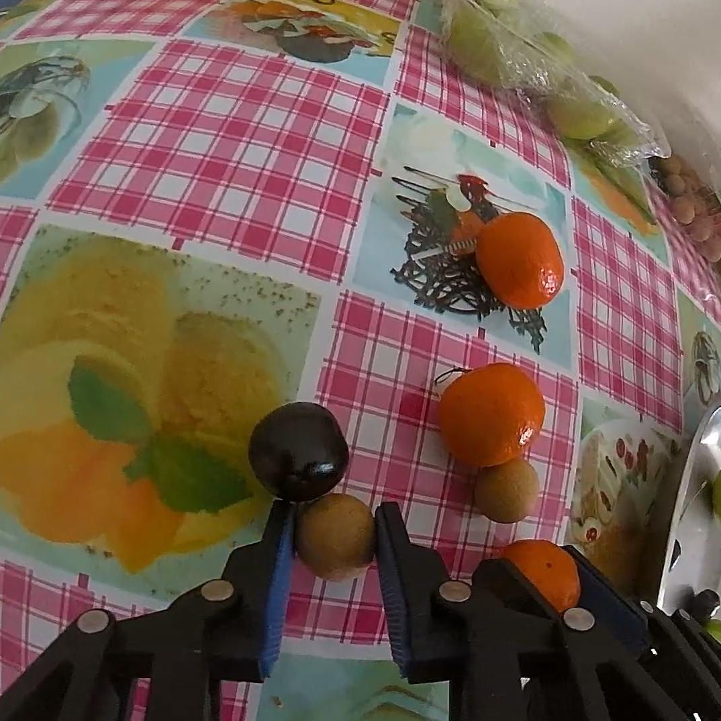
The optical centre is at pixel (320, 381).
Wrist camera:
What is the camera-relative position of the bright orange mandarin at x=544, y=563, in inches, with the axes x right, y down, z forward?
[2.9, 2.1, 4.7]
